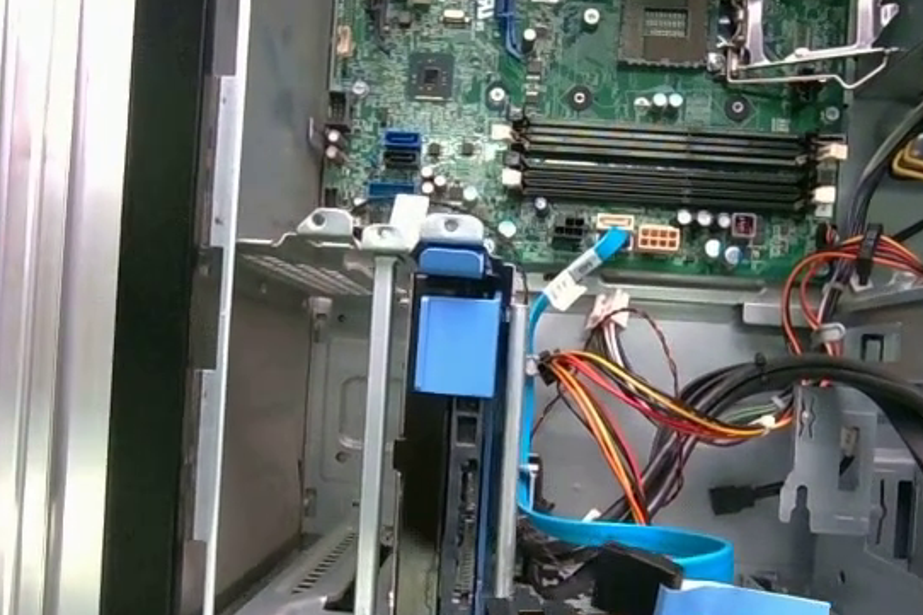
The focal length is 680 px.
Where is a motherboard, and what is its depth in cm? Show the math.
Location: (544, 94)
Edges: (329, 116), (843, 116)
Size in the image = 843 - 329 = 514 px
True size: about 24.0 cm
Depth = focal length * true size / size in the image = 680 * 24.0 / 514 = 31.8 cm
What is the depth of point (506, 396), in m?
0.191
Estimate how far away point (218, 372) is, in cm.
17.3
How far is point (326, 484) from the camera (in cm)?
33.5
